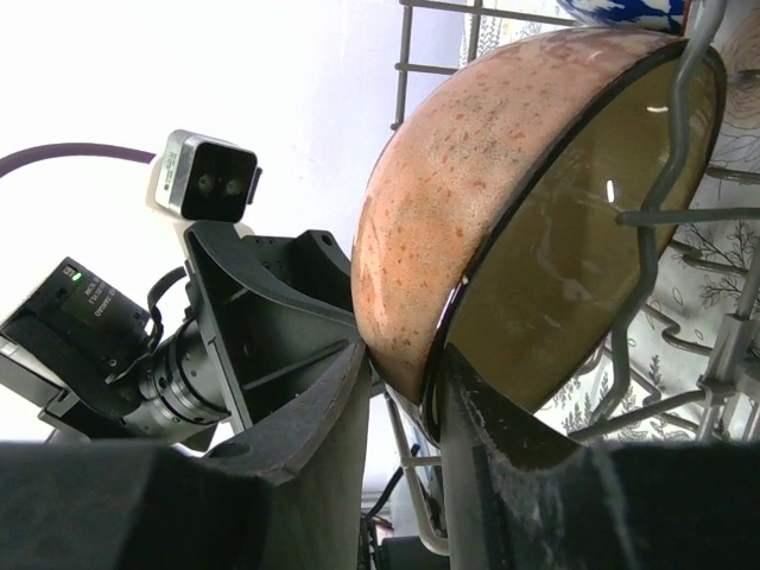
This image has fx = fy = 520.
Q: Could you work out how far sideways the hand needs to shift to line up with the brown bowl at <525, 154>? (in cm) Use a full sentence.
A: The off-center distance of the brown bowl at <525, 154> from the gripper centerline is 2.5 cm right.
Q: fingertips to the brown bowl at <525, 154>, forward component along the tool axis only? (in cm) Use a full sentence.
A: In the gripper's forward direction, the gap from the tips to the brown bowl at <525, 154> measures 0.6 cm.
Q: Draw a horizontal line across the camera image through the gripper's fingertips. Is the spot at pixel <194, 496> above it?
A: No.
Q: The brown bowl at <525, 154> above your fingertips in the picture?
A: Yes.
